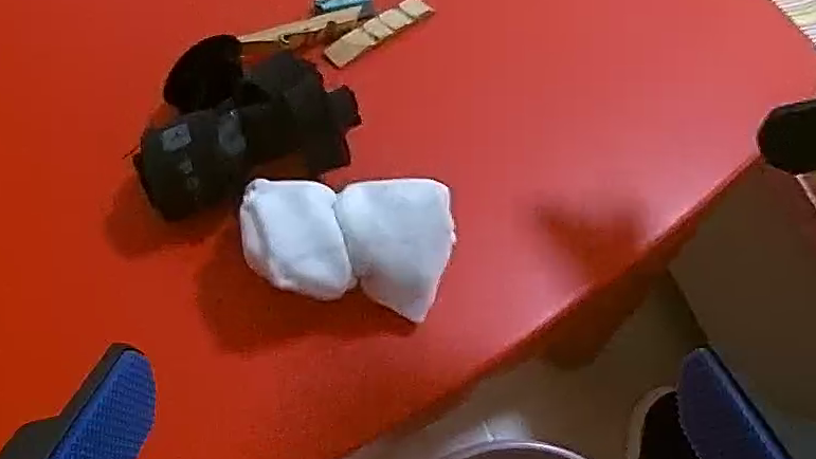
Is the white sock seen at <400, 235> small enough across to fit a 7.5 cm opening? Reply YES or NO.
YES
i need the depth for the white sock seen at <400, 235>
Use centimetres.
20.0
